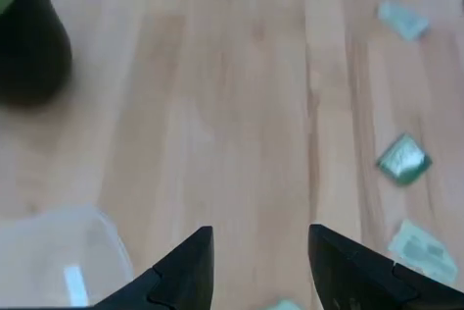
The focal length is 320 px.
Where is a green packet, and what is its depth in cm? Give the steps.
Location: (404, 161)
Endpoints: (390, 147), (418, 176)
Size in pixels = √((418 - 390)² + (176 - 147)²) = 40 px
True size ≈ 3.8 cm
Distance from the camera = focal length · true size / size in pixels = 320 · 3.8 / 40 = 30.4 cm
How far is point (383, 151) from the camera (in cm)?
31.3
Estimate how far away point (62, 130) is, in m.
0.292
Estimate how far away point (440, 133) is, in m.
0.327
